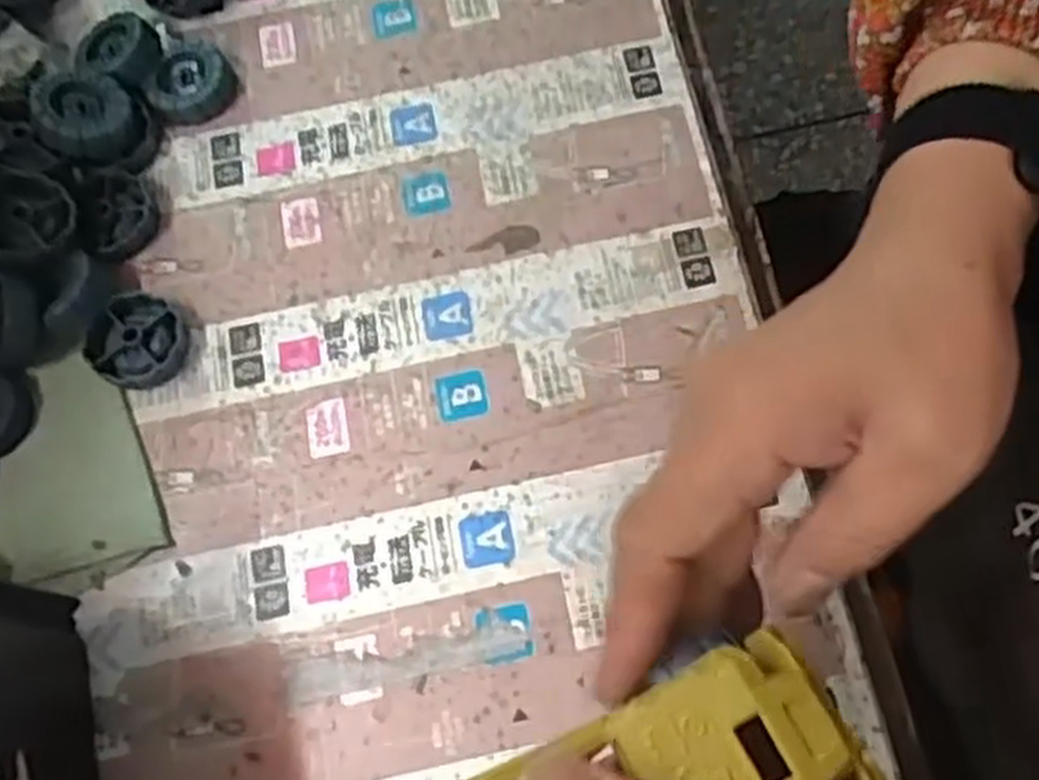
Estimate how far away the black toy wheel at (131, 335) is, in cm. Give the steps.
Edge pixels: (83, 347), (192, 347)
Actual size ~ 4.4 cm
Apparent size = 192 - 83 = 109 px
Focal length ~ 970 px
Distance from the camera = focal length * actual size / apparent size = 970 * 4.4 / 109 = 39.2 cm
